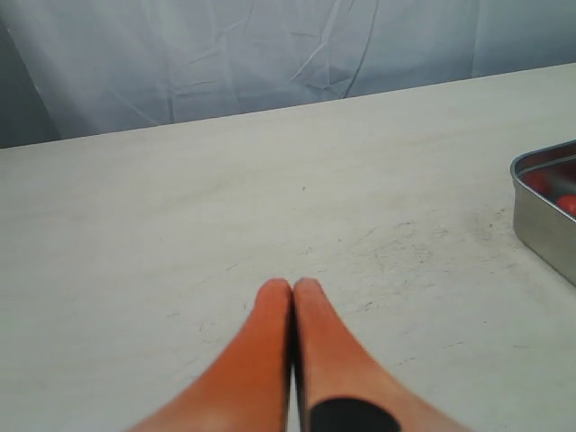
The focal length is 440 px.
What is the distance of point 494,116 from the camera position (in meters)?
0.568

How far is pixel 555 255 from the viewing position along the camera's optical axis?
1.091 feet

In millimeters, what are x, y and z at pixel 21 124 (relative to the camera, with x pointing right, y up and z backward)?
(-420, 112, -706)

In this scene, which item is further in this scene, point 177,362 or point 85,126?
point 85,126

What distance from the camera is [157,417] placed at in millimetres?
61

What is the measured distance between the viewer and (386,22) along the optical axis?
0.668 metres

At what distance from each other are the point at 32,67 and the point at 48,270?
15.42 inches

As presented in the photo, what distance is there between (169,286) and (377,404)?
335mm

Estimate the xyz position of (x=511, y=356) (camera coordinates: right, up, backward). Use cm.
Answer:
(14.6, -10.5, -29.1)

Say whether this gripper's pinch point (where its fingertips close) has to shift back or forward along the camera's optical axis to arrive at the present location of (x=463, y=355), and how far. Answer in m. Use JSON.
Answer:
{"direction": "forward", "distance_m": 0.176}

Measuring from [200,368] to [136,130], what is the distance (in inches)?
16.85

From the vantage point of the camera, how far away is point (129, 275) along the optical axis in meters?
0.391

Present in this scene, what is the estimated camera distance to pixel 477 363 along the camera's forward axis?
29.0 centimetres

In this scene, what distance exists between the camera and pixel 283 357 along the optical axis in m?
0.080

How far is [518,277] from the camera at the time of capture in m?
0.346

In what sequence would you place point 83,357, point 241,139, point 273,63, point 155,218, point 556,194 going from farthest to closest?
point 273,63 > point 241,139 > point 155,218 > point 556,194 > point 83,357

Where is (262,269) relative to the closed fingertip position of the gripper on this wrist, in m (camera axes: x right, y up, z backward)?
(-0.023, -0.032, -0.261)

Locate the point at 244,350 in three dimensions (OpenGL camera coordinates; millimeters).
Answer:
(-8, -28, -81)

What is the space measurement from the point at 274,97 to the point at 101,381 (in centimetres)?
51.1

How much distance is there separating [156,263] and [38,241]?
0.454ft

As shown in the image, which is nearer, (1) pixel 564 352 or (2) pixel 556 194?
(1) pixel 564 352

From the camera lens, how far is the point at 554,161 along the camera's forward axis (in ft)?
1.273

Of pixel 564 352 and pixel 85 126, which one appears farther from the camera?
pixel 85 126

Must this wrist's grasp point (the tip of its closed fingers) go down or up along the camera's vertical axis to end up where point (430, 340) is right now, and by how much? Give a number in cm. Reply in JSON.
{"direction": "down", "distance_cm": 6.8}

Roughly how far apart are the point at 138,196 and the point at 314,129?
0.240 meters

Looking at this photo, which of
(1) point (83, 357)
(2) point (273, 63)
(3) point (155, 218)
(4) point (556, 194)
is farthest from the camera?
(2) point (273, 63)

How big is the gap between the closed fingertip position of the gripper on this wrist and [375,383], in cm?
5.1
